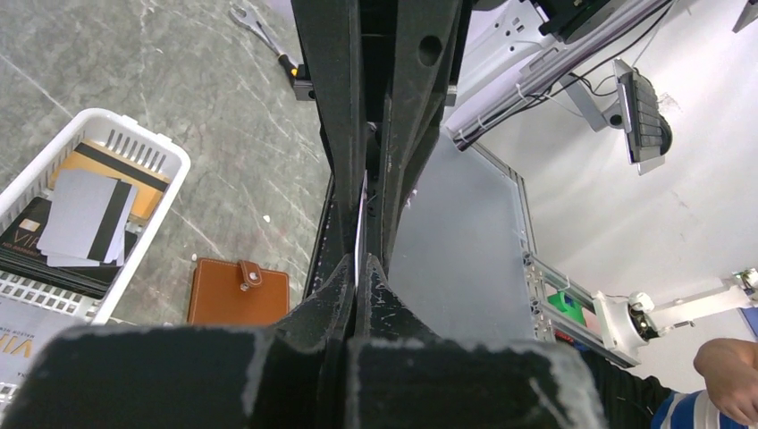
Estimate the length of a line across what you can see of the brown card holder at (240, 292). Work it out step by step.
Actual span ≈ 10.4 cm
Edges: (191, 291), (288, 291)
Span in pixels = 288 - 191 = 97 px
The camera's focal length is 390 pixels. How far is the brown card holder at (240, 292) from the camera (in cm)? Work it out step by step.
Depth = focal length * actual span / span in pixels = 390 * 10.4 / 97 = 41.8 cm
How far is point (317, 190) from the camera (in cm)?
57.4
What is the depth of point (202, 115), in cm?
50.2
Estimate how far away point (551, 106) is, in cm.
107.1
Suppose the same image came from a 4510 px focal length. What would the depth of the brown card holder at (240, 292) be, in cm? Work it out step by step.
Depth = focal length * actual span / span in pixels = 4510 * 10.4 / 97 = 483.5 cm
